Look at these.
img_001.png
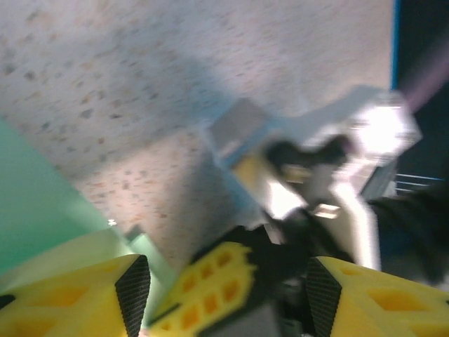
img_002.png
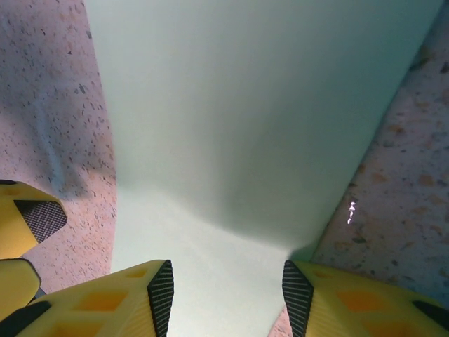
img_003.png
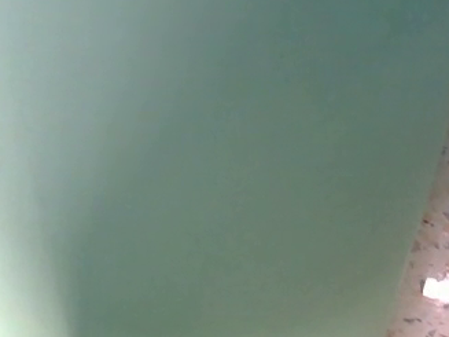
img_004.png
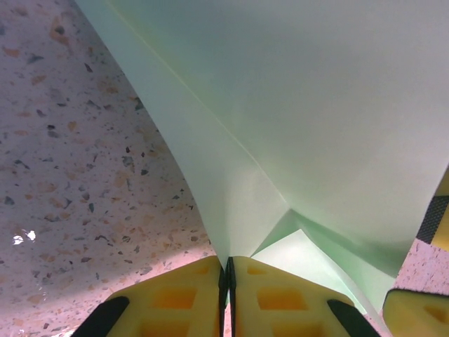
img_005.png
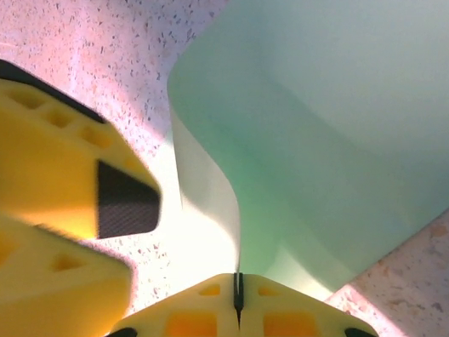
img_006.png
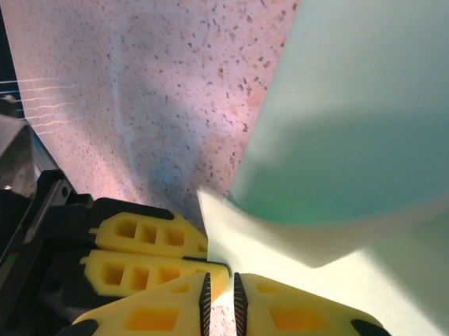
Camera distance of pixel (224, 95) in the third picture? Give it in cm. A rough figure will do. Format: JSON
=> {"estimate_cm": 7}
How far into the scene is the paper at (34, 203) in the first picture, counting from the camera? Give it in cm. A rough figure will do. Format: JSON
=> {"estimate_cm": 10}
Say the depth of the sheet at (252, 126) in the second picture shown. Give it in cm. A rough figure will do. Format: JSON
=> {"estimate_cm": 8}
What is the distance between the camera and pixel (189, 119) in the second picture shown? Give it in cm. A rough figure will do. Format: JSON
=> {"estimate_cm": 10}
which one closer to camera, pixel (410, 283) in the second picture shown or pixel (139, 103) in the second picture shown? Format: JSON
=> {"estimate": "pixel (410, 283) in the second picture shown"}
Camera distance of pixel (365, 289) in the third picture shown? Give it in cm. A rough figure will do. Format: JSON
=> {"estimate_cm": 9}
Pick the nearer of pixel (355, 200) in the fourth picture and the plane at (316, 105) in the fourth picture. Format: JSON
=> {"estimate": "plane at (316, 105) in the fourth picture"}
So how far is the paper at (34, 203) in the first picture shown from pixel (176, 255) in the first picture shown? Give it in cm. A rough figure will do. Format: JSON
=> {"estimate_cm": 8}
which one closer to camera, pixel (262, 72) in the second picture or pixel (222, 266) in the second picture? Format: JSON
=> {"estimate": "pixel (262, 72) in the second picture"}
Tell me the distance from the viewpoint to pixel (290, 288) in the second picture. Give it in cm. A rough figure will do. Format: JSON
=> {"estimate_cm": 9}
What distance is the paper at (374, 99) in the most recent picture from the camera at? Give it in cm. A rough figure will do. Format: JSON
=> {"estimate_cm": 8}
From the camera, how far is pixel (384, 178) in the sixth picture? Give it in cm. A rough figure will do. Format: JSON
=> {"estimate_cm": 9}
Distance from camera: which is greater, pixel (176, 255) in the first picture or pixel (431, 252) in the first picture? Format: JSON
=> {"estimate": "pixel (176, 255) in the first picture"}
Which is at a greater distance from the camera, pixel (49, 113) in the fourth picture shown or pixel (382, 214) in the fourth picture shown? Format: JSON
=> {"estimate": "pixel (382, 214) in the fourth picture shown"}
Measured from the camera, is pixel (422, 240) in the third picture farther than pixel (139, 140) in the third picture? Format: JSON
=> {"estimate": true}
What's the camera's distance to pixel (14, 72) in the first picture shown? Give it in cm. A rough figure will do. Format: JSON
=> {"estimate_cm": 9}
